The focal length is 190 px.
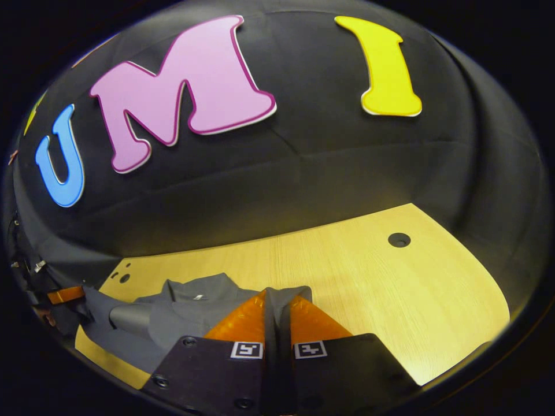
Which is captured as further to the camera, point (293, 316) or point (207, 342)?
point (293, 316)

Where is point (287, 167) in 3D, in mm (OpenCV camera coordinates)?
(19, -86, 343)

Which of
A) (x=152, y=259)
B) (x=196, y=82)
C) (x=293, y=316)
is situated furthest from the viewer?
(x=152, y=259)

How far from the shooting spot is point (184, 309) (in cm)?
27.0

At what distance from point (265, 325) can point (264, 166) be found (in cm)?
29.8

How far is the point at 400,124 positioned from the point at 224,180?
0.391m

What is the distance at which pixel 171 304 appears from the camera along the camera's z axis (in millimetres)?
286

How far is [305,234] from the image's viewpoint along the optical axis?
0.461 meters

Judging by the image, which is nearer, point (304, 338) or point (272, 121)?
point (304, 338)

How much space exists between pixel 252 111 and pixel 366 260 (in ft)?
1.218

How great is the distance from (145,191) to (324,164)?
0.386 meters

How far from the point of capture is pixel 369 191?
0.400 meters

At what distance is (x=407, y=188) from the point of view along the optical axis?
0.401 m

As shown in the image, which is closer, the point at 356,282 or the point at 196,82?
the point at 196,82

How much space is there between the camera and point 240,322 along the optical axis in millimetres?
94

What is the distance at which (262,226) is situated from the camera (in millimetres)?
449

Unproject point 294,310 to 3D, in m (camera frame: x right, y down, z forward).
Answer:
(0.012, 0.080, 0.110)

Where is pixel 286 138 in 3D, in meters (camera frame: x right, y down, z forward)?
(0.016, -0.137, 0.304)

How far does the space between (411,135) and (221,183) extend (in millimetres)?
433

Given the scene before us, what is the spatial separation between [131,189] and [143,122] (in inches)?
7.08

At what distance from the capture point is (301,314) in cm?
10.4

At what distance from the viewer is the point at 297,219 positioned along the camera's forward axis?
0.441m

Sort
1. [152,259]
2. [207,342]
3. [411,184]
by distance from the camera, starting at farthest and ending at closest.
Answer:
[152,259]
[411,184]
[207,342]
